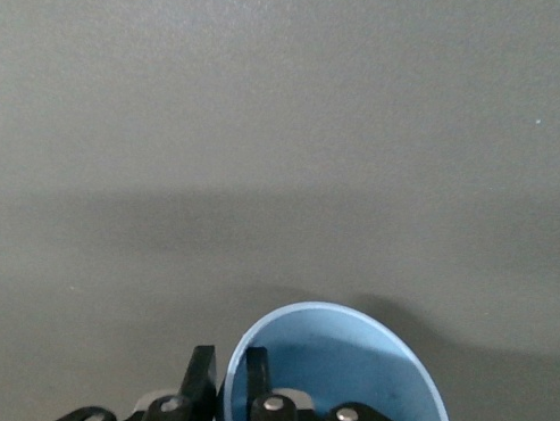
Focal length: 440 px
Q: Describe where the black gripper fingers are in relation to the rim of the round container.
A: One finger is inside the rim and the other is just outside it on the left.
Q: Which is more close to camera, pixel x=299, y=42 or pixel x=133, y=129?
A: pixel x=299, y=42
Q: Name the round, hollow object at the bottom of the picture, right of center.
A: A light blue cup
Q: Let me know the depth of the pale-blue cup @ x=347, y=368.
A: 18.3 cm
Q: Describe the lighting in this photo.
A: Dim, with soft shadows
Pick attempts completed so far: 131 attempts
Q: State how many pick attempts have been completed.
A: 131 pick attempts have been completed so far.
